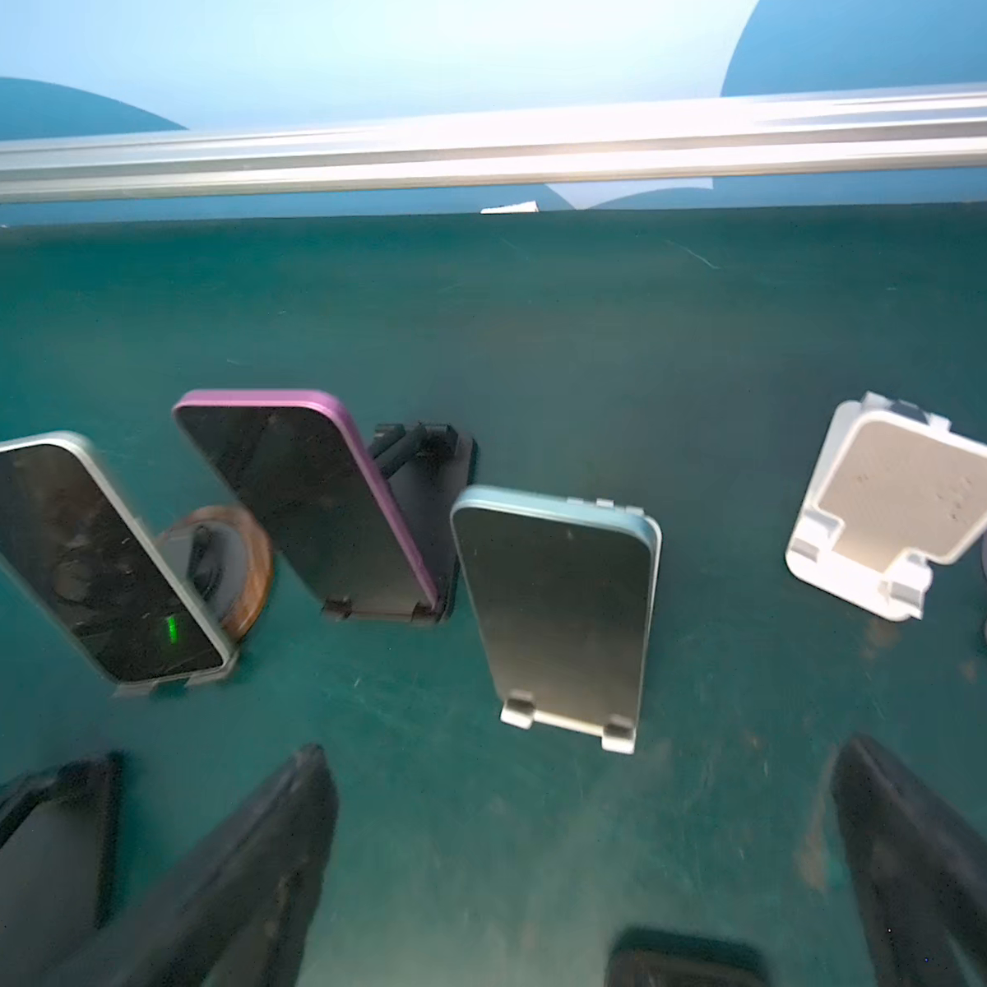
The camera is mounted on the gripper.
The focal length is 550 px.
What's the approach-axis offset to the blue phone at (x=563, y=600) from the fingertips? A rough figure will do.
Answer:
roughly 10 centimetres
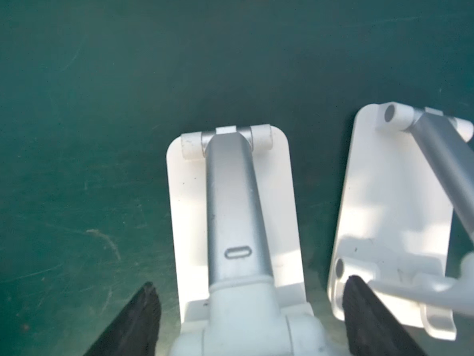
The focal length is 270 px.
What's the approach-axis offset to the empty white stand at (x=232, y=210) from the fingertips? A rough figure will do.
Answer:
roughly 1 centimetre
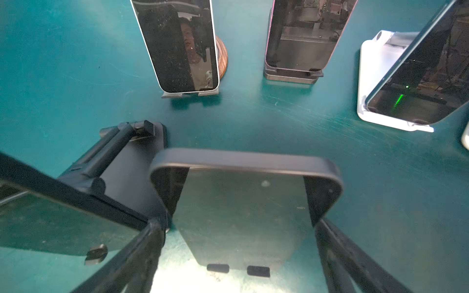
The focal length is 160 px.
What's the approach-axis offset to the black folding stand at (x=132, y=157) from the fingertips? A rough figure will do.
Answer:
roughly 10 centimetres
